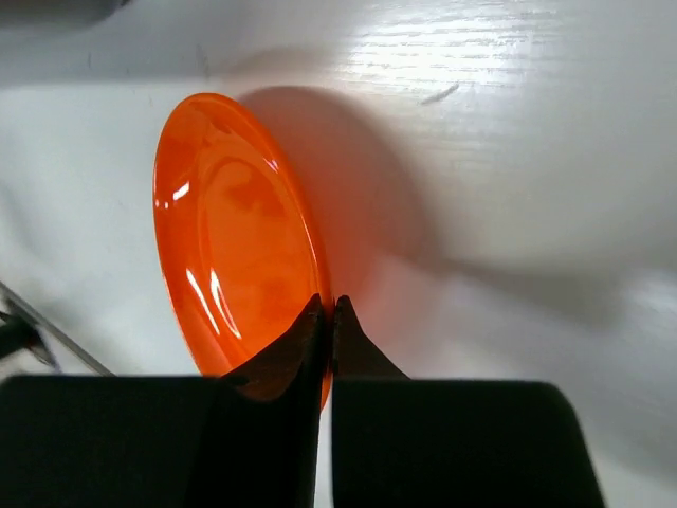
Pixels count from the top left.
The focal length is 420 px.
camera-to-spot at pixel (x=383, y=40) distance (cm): 14
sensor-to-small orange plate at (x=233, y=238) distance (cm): 21
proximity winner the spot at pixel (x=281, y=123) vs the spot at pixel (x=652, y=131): spot at pixel (x=652, y=131)
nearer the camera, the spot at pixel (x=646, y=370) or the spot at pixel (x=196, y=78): spot at pixel (x=646, y=370)
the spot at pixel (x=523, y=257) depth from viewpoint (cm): 14
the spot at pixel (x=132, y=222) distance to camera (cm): 31
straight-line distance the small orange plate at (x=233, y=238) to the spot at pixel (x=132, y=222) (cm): 14
